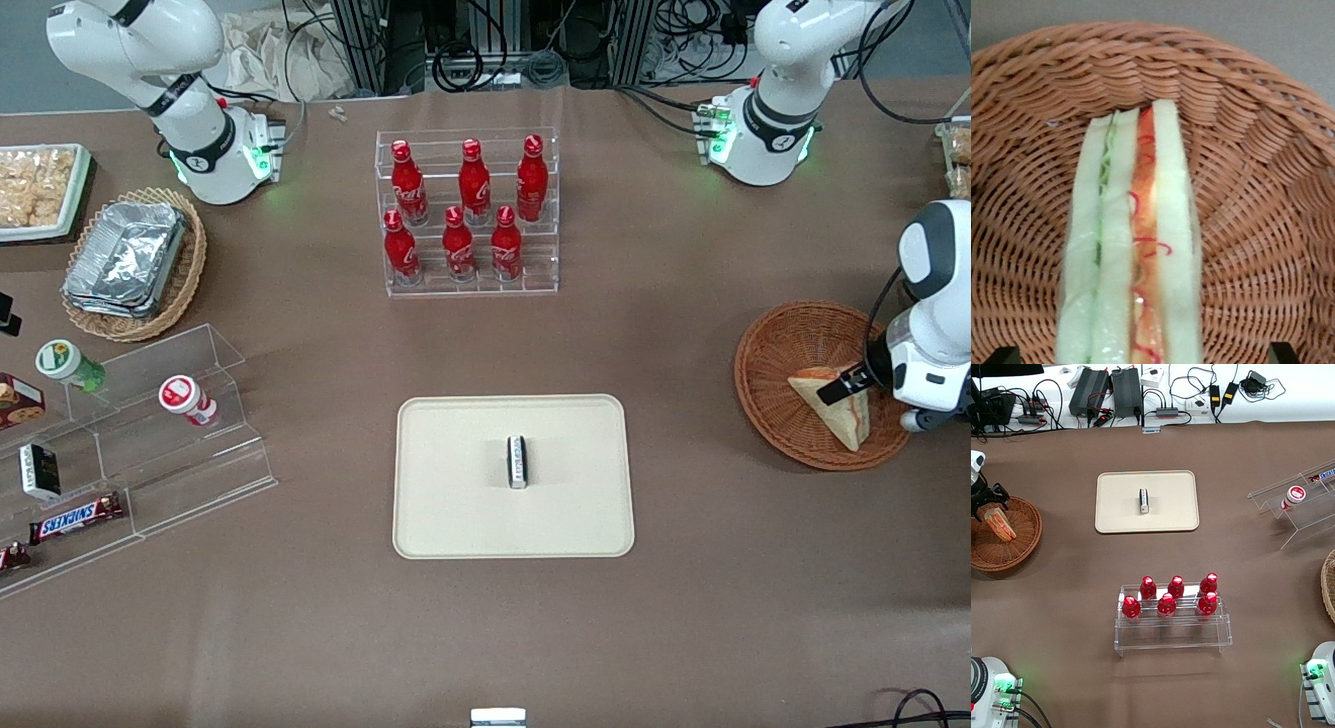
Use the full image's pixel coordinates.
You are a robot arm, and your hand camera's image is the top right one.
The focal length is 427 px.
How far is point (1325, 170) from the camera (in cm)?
20.6
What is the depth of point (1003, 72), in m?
0.184
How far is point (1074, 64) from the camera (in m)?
0.190
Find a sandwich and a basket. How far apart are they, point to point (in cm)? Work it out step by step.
Sandwich: at (1131, 274), depth ≈ 15.7 cm
Basket: at (1310, 217), depth ≈ 24.1 cm
Gap across the image ≈ 8.9 cm
Depth gap = 24.1 − 15.7 = 8.4 cm
Distance = √(gap across the image² + depth gap²) = √(8.9² + 8.4²) = 12.2 cm
